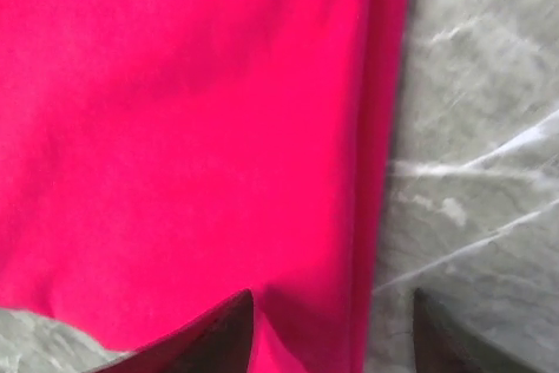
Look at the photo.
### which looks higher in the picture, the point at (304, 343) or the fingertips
the fingertips

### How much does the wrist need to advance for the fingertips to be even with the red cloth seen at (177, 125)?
4.6 centimetres

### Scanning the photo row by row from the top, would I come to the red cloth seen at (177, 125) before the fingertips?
yes

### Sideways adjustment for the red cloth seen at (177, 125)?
5.1 centimetres left

